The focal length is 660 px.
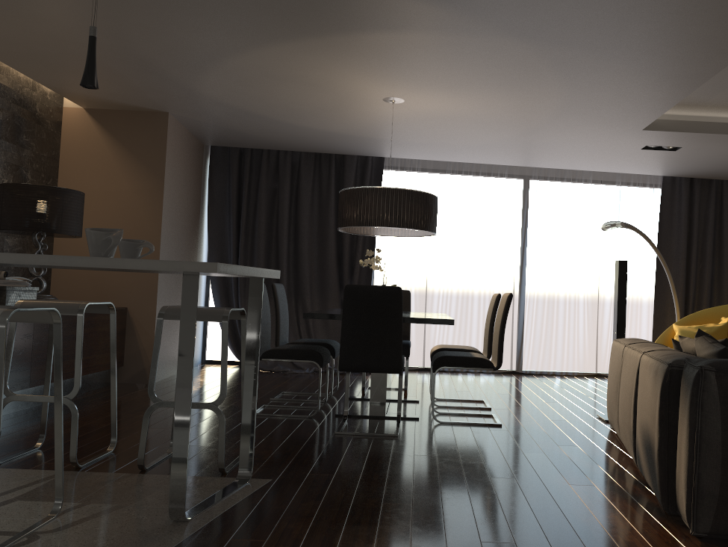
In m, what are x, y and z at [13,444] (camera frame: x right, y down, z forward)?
(-1.89, 0.93, 3.79)

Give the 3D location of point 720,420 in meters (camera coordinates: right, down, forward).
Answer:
(1.38, 0.57, 2.42)

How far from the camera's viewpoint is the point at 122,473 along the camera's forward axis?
327cm

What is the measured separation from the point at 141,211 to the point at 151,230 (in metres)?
0.19

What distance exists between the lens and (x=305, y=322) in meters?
7.80

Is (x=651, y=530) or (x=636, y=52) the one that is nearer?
(x=651, y=530)

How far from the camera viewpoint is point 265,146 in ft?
24.5

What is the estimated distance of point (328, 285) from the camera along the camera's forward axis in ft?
25.7

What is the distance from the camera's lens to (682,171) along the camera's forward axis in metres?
7.29

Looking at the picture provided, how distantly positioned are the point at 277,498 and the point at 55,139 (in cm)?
467

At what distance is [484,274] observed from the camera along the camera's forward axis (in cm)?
808

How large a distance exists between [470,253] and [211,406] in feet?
17.3

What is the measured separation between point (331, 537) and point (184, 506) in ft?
1.90

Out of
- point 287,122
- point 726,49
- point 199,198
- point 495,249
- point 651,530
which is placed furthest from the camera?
point 495,249

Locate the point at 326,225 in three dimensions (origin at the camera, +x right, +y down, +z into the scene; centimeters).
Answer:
(-43, -57, 783)

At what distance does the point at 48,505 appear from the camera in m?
2.79

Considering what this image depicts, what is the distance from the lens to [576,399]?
19.9 feet

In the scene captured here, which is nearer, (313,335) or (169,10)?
(169,10)

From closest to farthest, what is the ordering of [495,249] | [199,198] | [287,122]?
[287,122] < [199,198] < [495,249]

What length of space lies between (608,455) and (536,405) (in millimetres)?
1801

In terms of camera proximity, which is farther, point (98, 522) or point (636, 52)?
point (636, 52)

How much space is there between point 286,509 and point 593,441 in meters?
2.35

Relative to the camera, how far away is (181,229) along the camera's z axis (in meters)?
6.91
